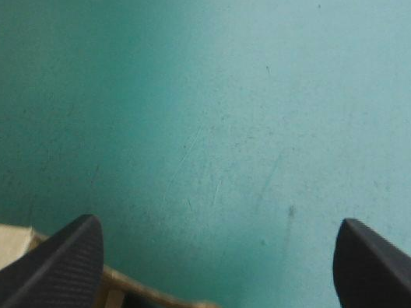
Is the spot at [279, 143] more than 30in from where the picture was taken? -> No.
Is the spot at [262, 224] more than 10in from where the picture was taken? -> Yes.
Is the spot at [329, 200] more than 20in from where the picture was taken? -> No.
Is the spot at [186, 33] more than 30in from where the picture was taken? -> No.
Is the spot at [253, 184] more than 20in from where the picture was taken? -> No.
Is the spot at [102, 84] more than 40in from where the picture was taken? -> No.
